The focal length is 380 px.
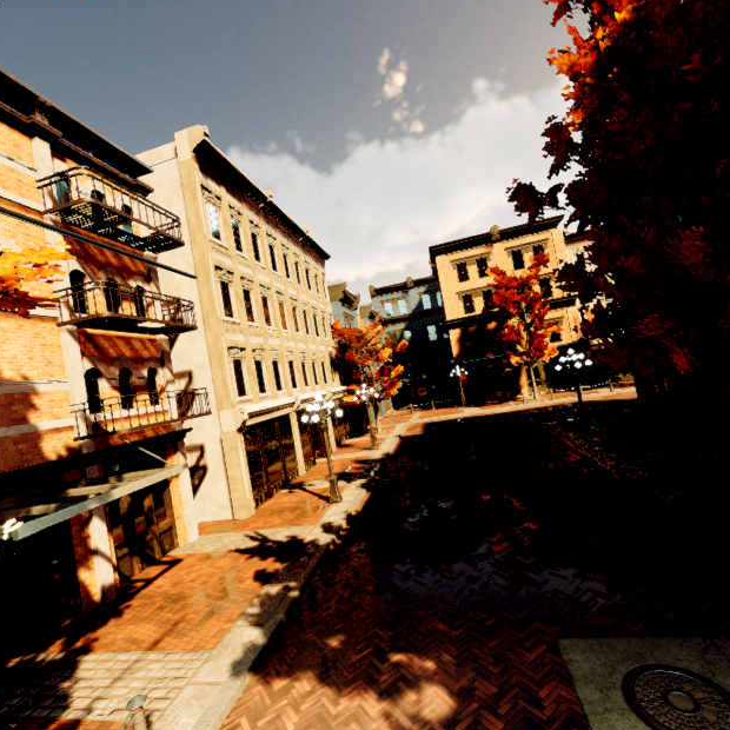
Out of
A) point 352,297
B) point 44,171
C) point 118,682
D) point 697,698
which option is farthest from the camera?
point 352,297

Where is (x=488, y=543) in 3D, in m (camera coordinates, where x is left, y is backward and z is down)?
(-2.77, -8.46, 4.00)

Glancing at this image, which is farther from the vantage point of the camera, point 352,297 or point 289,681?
point 352,297

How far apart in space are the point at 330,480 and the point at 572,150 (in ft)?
36.9

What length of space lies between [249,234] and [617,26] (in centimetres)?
1391

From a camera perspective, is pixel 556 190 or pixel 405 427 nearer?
pixel 556 190

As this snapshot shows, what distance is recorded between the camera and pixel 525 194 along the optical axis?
942 centimetres

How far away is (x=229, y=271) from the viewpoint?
1461cm

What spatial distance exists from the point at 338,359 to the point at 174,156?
1627 centimetres

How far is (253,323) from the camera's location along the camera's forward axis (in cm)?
1586

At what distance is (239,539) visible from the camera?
10.9 metres

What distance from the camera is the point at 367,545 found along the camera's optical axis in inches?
370

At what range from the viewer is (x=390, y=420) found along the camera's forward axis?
33.9 meters

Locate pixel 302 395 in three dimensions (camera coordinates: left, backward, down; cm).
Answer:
(318, -1910, 151)

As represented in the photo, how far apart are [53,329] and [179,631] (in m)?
7.02

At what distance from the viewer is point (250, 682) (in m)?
5.53

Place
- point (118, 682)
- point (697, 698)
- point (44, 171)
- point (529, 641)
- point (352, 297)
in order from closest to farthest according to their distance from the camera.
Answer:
point (697, 698) < point (529, 641) < point (118, 682) < point (44, 171) < point (352, 297)

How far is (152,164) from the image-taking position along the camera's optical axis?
13929mm

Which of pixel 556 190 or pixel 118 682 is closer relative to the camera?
pixel 118 682

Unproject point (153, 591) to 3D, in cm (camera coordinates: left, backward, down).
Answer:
(487, -865, 523)

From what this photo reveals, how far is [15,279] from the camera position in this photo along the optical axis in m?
3.33

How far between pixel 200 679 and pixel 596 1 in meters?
12.8

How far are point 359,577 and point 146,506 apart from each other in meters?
6.47
